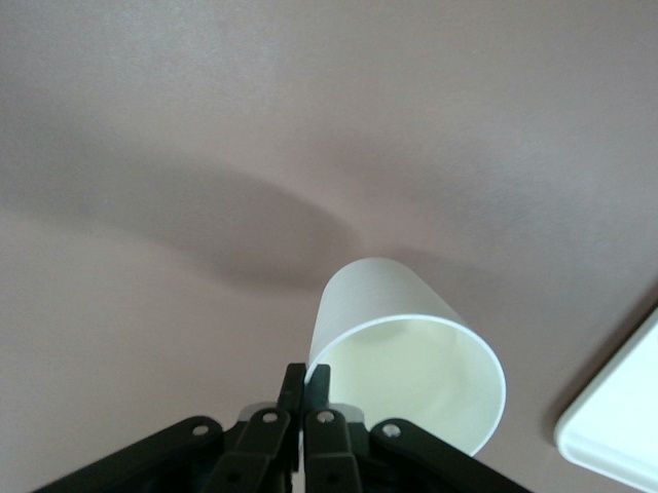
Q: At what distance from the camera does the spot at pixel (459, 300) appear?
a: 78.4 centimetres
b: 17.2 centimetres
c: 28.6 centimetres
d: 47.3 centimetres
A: c
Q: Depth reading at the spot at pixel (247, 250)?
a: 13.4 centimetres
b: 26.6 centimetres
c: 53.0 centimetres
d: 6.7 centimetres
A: b
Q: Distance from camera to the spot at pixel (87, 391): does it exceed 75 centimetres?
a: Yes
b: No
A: b
